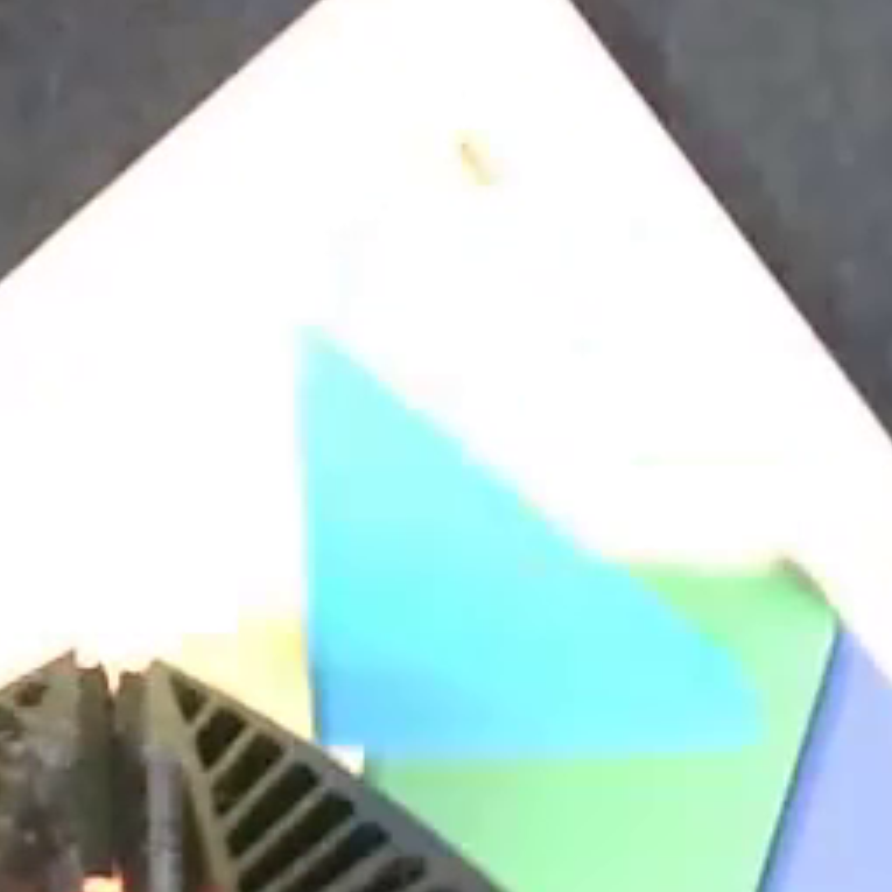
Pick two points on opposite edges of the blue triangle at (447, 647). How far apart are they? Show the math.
Real size ≈ 2.7 cm
Opposite edges: (371, 749), (544, 521)
Size in the image = √((544 - 371)² + (749 - 521)²) = 286 px
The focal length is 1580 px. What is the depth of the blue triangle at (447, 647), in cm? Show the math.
Distance = focal length × real size / size in the image = 1580 × 2.7 / 286 = 14.9 cm
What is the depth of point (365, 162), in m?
0.125
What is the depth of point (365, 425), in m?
0.134
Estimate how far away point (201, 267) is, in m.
0.128
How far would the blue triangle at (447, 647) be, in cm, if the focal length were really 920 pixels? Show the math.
Distance = focal length × real size / size in the image = 920 × 2.7 / 286 = 8.7 cm
